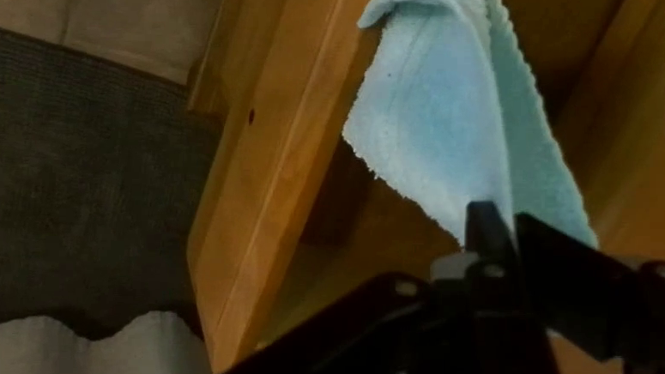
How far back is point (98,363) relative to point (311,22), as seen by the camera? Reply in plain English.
The gap is 800mm.
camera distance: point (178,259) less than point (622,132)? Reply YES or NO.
NO
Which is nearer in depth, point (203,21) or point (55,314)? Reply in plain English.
Point (203,21), I think.
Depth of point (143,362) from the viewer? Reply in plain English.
Somewhere near 1122mm.
